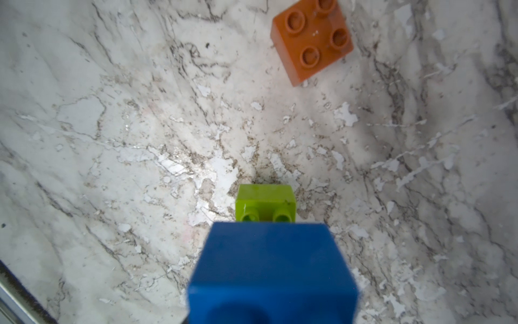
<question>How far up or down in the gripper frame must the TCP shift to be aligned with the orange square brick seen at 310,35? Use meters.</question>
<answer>0.100 meters up</answer>
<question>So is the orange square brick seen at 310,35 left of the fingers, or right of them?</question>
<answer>right</answer>
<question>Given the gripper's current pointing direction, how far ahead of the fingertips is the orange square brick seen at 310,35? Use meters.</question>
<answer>0.045 meters</answer>
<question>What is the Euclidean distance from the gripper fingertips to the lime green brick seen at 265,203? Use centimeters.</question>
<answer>3.1 centimeters</answer>
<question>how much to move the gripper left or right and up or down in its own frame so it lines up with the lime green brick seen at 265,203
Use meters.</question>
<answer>0.002 meters right, 0.028 meters up</answer>
